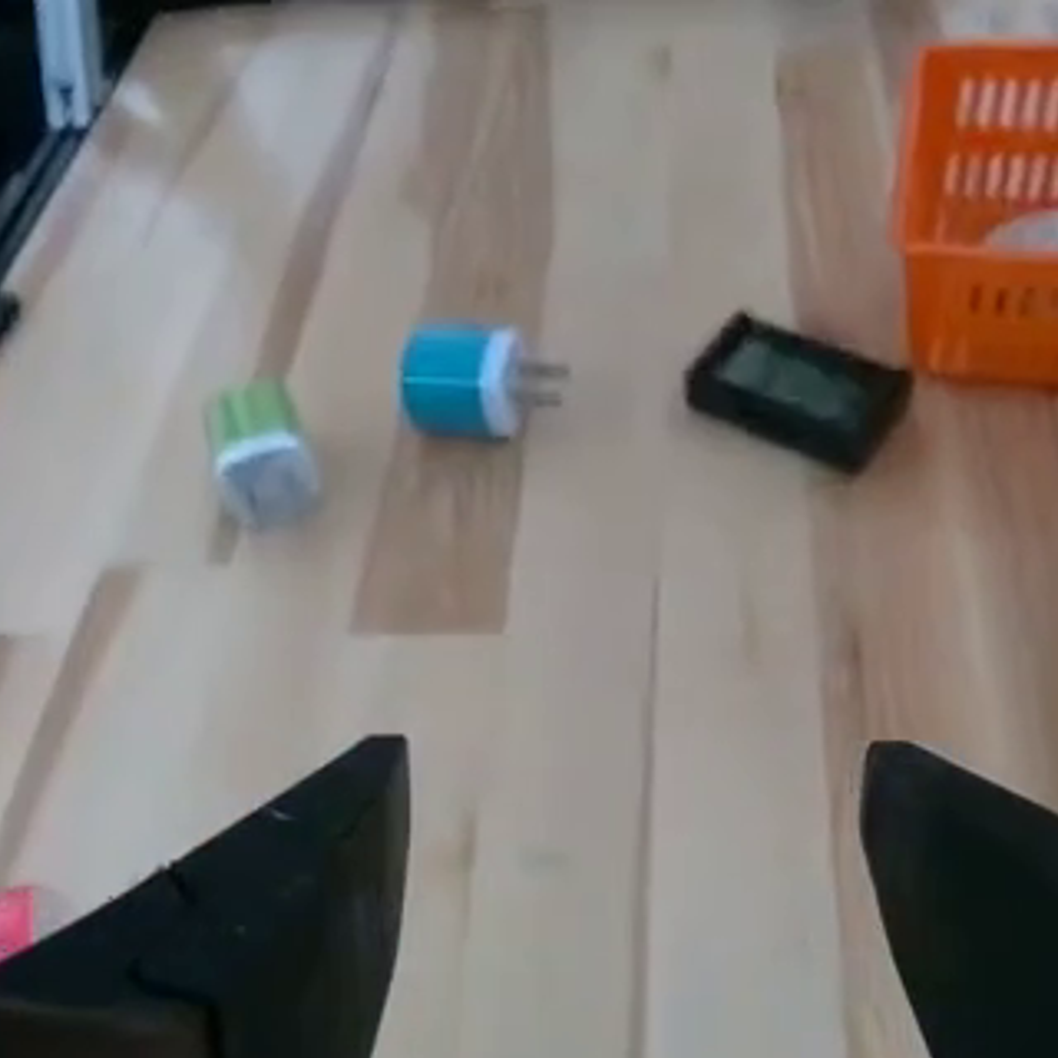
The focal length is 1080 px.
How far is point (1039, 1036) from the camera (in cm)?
7.5
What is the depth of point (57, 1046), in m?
0.04
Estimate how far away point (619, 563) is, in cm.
31.6
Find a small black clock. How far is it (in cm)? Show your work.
Location: (788, 385)
Opposite edges: (706, 354), (891, 428)
Span in pixels = sqrt((891 - 706)^2 + (428 - 354)^2) = 199 px
Physical span: about 6.4 cm
Depth = focal length * physical span / span in pixels = 1080 * 6.4 / 199 = 34.7 cm
